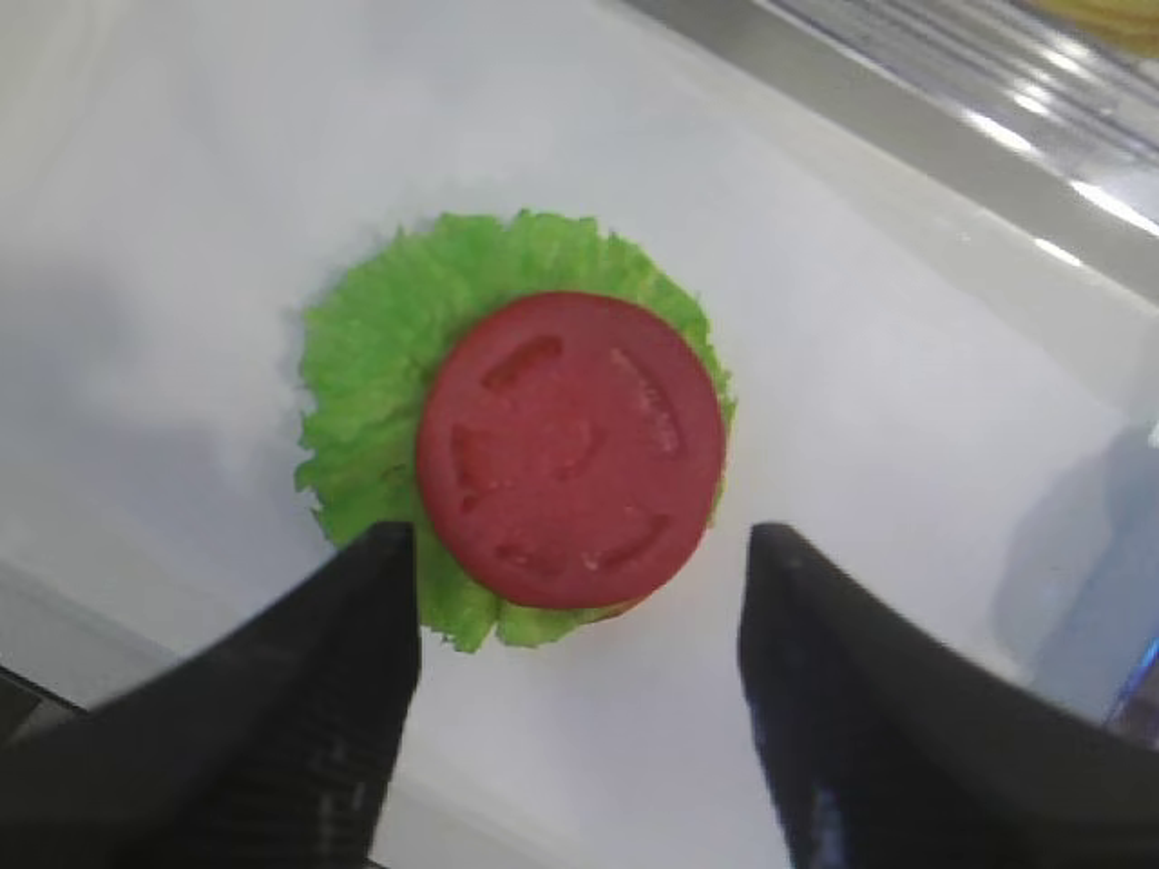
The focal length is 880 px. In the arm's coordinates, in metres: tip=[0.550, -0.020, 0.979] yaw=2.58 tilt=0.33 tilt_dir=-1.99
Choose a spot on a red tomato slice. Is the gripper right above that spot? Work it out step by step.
Red tomato slice: at (573, 426)
Where the gripper would land: (598, 482)
Gap right in the picture ≈ -0.006 m
Gap up in the picture ≈ 0.014 m
Picture right, in the arm's axes = (cos(yaw), sin(yaw)) = (cos(2.58), sin(2.58)) = (-0.846, 0.533)
Picture up, in the arm's axes = (-sin(yaw), cos(yaw)) = (-0.533, -0.846)
Move = gap right × picture right + gap up × picture up = -0.006 × (-0.846, 0.533) + 0.014 × (-0.533, -0.846) = (-0.002, -0.015) m
Target = tip + move = (0.550, -0.020) + (-0.002, -0.015) = (0.548, -0.035) m
Length of the move = √((-0.002)² + (-0.015)²) = 0.015 m
Lined up (within 0.02 m)? 0.015 < 0.02, so yes
